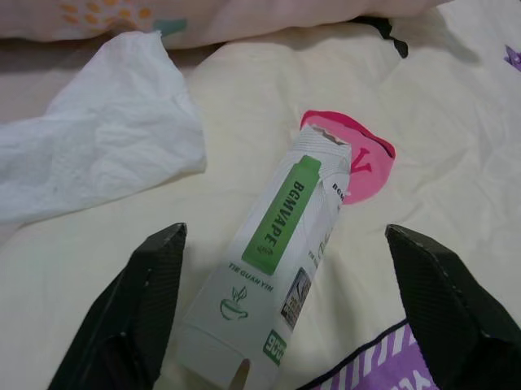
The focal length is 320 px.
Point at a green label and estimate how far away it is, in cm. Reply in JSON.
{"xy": [282, 215], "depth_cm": 15.6}
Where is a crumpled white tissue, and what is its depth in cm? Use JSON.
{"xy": [98, 162], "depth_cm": 14.9}
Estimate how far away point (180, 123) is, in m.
0.159
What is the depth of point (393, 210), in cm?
20.3
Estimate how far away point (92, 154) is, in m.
0.148
